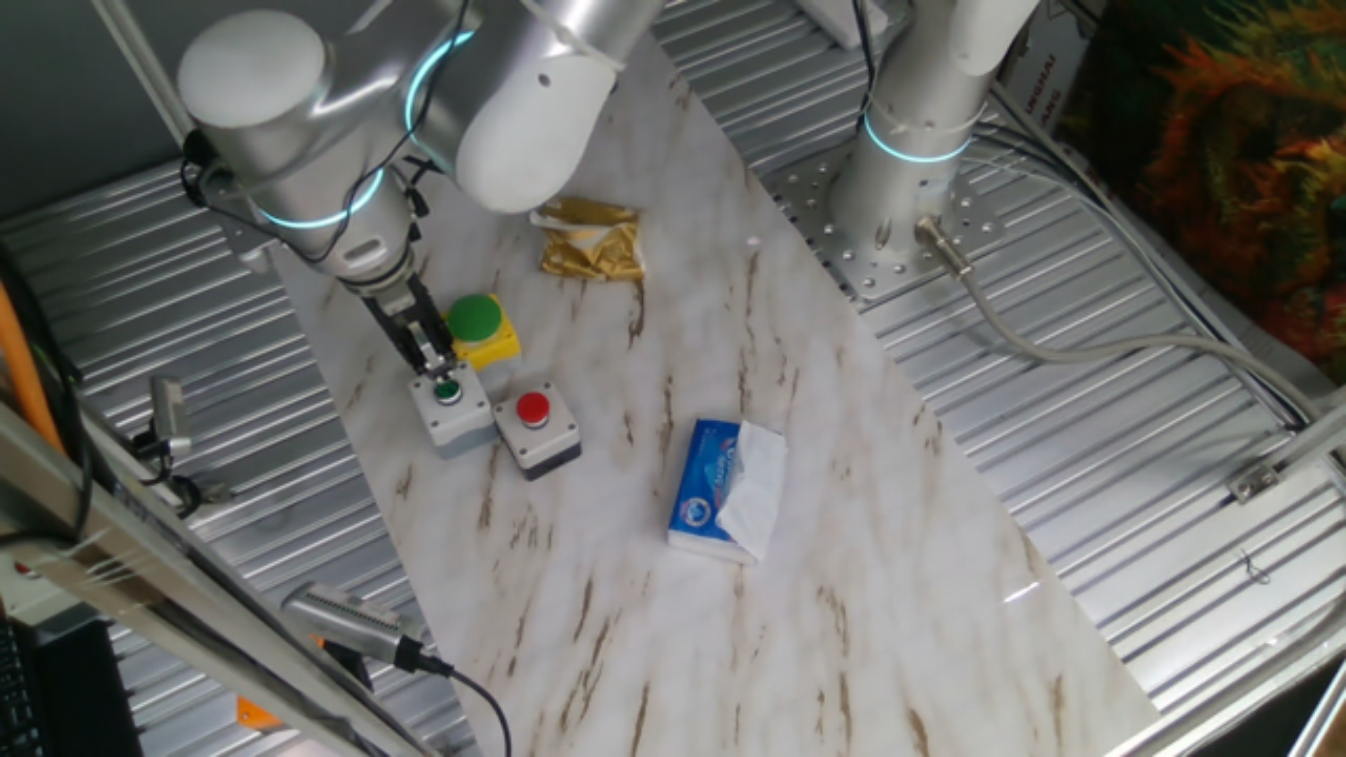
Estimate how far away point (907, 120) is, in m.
1.047
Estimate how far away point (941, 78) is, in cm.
98.7
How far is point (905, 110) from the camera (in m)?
1.038
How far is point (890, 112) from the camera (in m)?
1.055
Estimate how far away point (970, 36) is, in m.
0.922
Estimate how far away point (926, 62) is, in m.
0.979
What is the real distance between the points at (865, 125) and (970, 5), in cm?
23.7
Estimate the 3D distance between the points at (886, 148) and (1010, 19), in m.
0.202
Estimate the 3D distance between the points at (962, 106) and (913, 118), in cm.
5.1
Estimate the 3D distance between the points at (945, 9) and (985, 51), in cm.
7.4
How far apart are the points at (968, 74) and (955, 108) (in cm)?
4.7
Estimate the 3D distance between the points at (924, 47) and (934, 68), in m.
0.024
